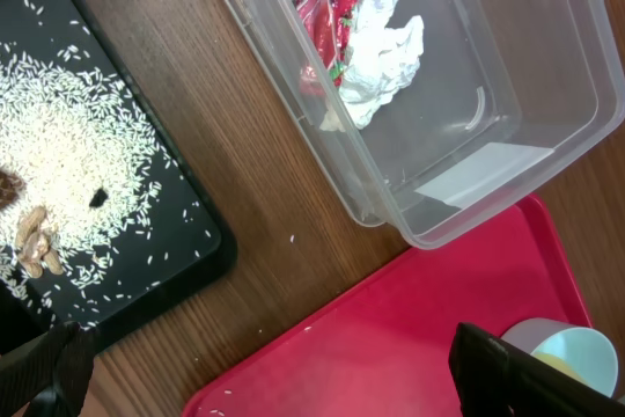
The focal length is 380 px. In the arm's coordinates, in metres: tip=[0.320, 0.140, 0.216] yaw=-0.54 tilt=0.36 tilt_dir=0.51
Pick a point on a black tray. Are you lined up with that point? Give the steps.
Black tray: at (9, 320)
Where the gripper would land: (220, 212)
Error right in the image ≈ -0.167 m
Error up in the image ≈ -0.084 m
Image right, in the arm's axes = (cos(yaw), sin(yaw)) = (cos(-0.54), sin(-0.54)) = (0.858, -0.514)
Image up, in the arm's axes = (-sin(yaw), cos(yaw)) = (0.514, 0.858)
Move = error right × image right + error up × image up = -0.167 × (0.858, -0.514) + (-0.084) × (0.514, 0.858) = (-0.186, 0.014) m
New position = tip + move = (0.320, 0.140) + (-0.186, 0.014) = (0.134, 0.154) m
Distance to move = √((-0.186)² + 0.014²) = 0.187 m
Lined up (within 0.02 m)? 0.187 ≥ 0.02, so no
